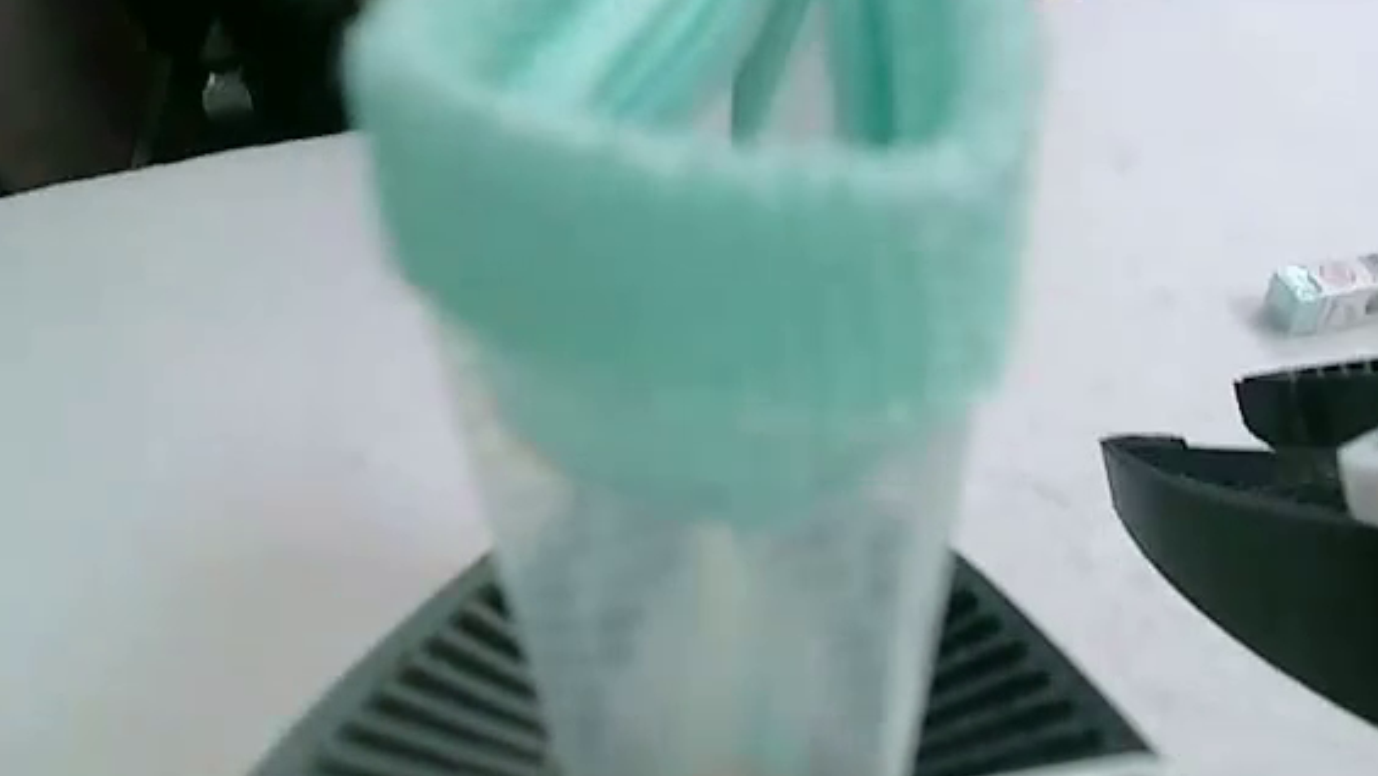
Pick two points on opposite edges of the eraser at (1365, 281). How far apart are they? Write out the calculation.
Real span: about 2.0 cm
Endpoints: (1361, 255), (1372, 320)
Span in the image = sqrt((1372 - 1361)^2 + (320 - 255)^2) = 66 px
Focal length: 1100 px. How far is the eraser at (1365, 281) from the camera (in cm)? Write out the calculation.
Distance = focal length * real span / span in the image = 1100 * 2.0 / 66 = 33.3 cm
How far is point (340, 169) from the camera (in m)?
0.432
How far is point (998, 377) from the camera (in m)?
0.326
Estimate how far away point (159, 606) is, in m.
0.287
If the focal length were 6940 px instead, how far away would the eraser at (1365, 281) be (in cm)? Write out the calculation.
Distance = focal length * real span / span in the image = 6940 * 2.0 / 66 = 210.3 cm
